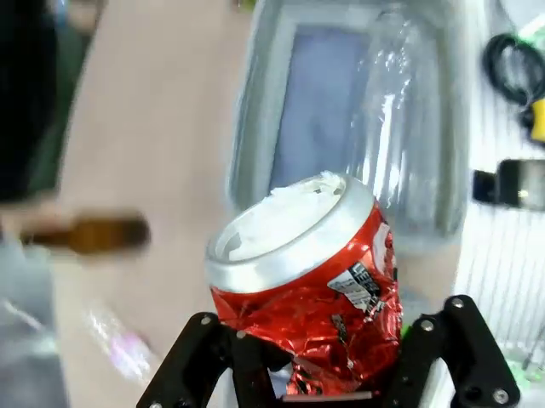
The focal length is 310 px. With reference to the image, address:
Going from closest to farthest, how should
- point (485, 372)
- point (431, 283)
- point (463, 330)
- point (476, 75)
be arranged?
point (485, 372)
point (463, 330)
point (431, 283)
point (476, 75)

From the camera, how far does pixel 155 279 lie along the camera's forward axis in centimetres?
39.3

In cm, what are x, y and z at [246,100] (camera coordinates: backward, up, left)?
(-28.1, 10.3, 2.5)

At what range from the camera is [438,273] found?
0.327 meters

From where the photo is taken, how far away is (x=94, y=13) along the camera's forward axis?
16.89 inches

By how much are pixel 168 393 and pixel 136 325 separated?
374 millimetres

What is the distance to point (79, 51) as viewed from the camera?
43.5 cm

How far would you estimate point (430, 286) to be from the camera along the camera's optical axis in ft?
1.078

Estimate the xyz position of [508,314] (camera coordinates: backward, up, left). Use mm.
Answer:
(-428, -197, -435)

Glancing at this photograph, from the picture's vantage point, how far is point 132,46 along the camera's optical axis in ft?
1.325

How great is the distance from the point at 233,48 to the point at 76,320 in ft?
1.610

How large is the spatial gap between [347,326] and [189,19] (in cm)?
46.2

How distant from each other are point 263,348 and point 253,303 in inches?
0.76

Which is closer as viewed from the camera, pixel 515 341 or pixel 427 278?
pixel 427 278

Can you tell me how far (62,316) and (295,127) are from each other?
490mm

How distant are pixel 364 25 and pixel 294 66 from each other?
0.108 m

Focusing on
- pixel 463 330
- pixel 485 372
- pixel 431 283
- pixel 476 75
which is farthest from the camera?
pixel 476 75

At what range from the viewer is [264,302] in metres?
0.092

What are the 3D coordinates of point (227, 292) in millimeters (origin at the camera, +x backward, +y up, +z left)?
(-97, -27, 15)

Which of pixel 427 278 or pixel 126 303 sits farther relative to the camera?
pixel 126 303

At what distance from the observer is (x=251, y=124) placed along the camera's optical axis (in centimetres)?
30.6

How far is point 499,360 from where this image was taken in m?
0.071

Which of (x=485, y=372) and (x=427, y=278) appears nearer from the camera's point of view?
(x=485, y=372)
